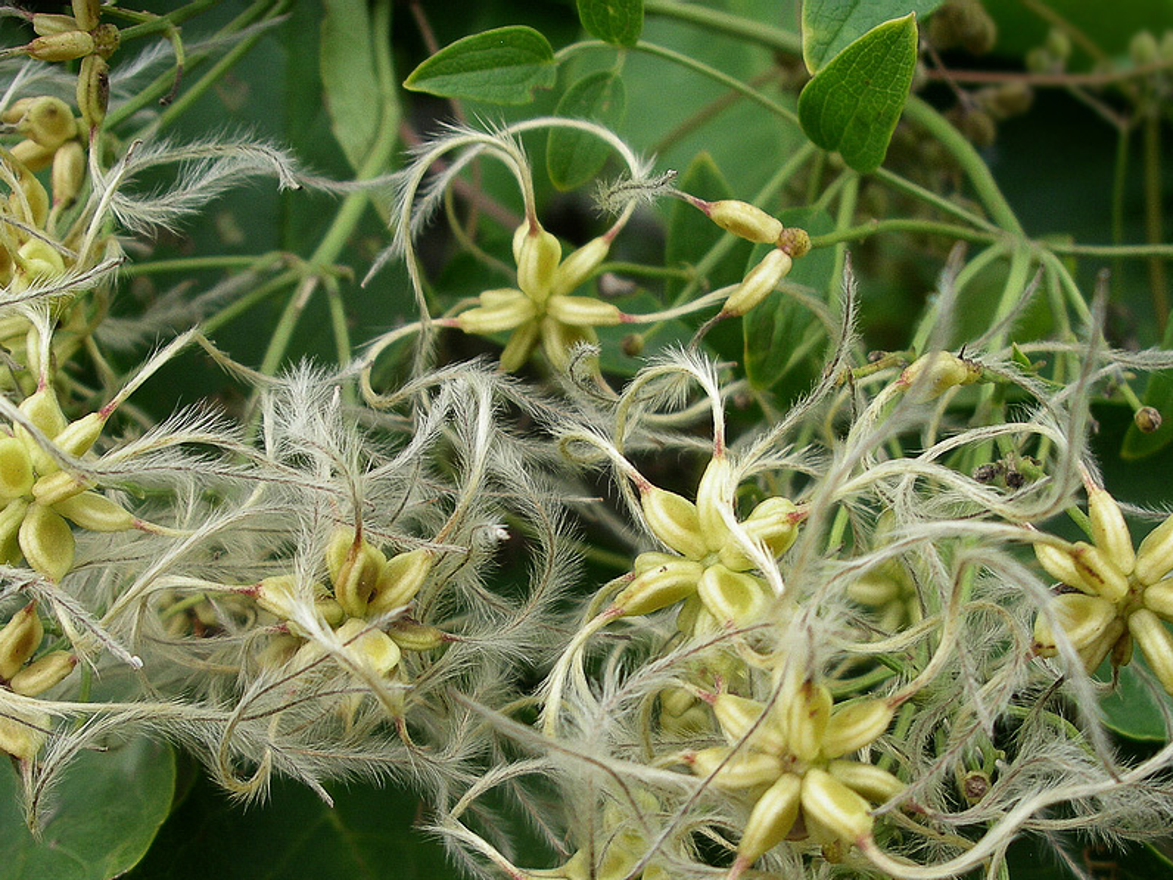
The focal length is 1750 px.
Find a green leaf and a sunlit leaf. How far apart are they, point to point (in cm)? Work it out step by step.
Green leaf: pixel (790, 319), depth ≈ 14.0 cm
Sunlit leaf: pixel (861, 95), depth ≈ 13.6 cm
Difference in the image plane ≈ 1.7 cm
Depth difference = 14.0 − 13.6 = 0.4 cm
Distance = √(difference in the image plane² + depth difference²) = √(1.7² + 0.4²) = 1.7 cm
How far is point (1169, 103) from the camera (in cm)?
19.2
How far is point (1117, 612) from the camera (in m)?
0.119
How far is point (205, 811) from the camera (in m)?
0.157
